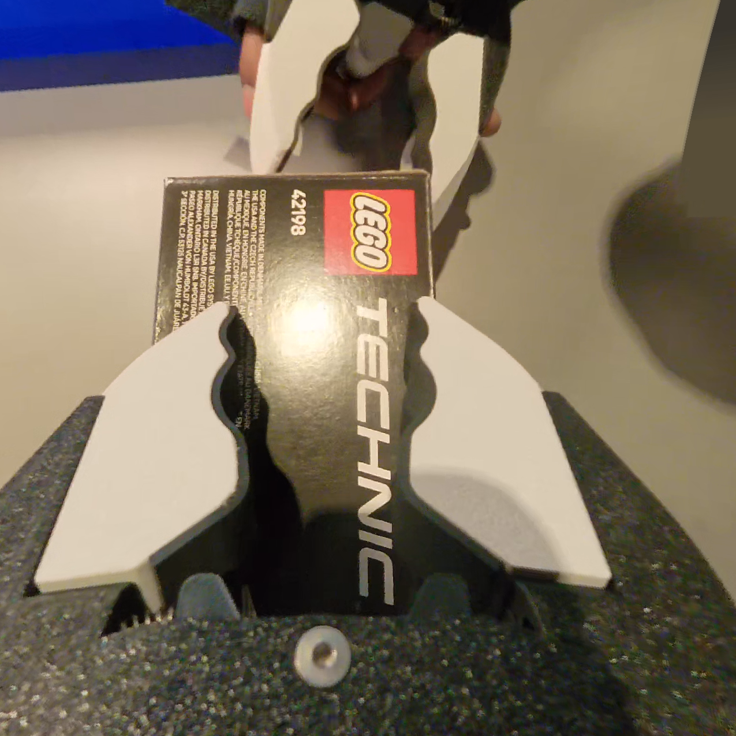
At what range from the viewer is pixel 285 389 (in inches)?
5.48

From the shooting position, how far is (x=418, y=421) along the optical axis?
106mm

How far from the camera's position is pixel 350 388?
0.462 ft

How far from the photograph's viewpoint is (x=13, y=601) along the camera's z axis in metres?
0.06

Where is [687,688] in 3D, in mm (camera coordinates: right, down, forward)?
(34, 34, 56)

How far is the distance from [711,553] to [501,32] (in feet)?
0.98

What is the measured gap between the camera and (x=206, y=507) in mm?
69

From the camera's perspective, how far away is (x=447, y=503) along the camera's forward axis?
0.240 feet

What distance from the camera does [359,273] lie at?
14.7 cm

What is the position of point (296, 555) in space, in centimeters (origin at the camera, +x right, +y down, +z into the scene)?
(-2.1, 5.2, 13.2)

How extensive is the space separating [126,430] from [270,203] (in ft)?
0.31

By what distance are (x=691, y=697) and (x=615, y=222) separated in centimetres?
31.4

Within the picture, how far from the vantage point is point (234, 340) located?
0.386ft

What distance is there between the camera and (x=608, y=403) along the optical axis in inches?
11.65

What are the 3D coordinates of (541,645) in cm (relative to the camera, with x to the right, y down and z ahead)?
(1.8, 3.0, 5.5)
